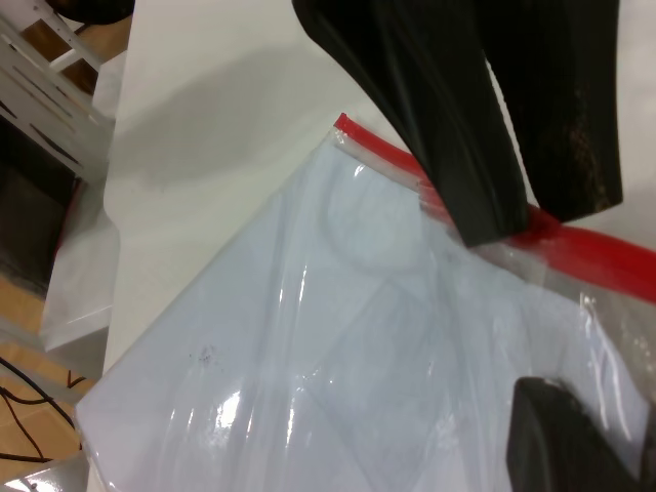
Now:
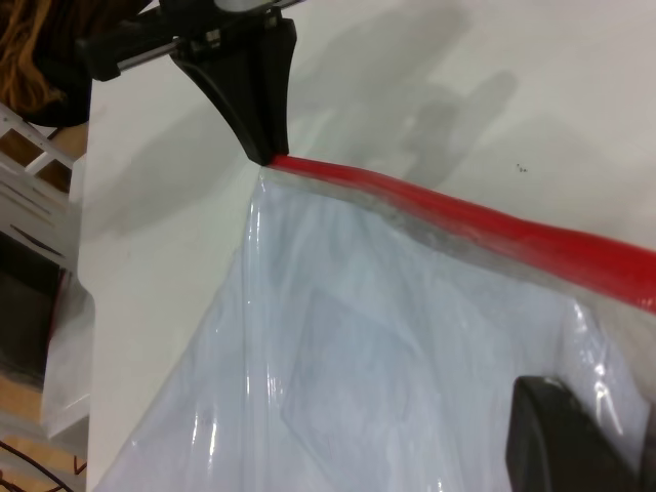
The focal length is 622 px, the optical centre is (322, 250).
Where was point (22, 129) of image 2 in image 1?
[51, 21]
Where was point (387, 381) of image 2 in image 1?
[470, 414]
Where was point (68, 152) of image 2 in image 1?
[95, 52]
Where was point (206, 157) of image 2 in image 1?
[264, 95]
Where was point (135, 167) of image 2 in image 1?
[180, 92]
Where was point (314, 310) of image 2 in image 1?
[382, 305]
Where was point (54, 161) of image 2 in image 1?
[81, 60]
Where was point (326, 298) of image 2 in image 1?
[399, 295]
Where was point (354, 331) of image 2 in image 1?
[431, 342]
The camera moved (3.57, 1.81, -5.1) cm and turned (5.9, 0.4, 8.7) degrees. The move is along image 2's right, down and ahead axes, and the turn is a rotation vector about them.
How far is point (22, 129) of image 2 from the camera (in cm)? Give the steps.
Match in image 1: (51, 21)
Lens distortion: small
Without the rotation = (51, 21) rotated by (-5.9, -0.4, -8.7) degrees = (28, 133)
Shift in x = 28 - 22 = 6 px, too small to triangulate
Depth ≈ 131.9 cm
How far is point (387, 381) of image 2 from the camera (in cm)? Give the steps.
Match in image 1: (470, 414)
Lens distortion: small
Without the rotation = (470, 414) rotated by (-5.9, -0.4, -8.7) degrees = (499, 459)
Shift in x = 499 - 387 = 112 px
Pixels from centre = 499 - 322 = 177 px
Depth = (focal length * move right - pixels from centre * move ahead) / shift = (622 * 3.57 - 177 * (-5.1)) / 112 = (2220.54 - (-902.7)) / 112 = 3123.24 / 112 = 27.9 cm
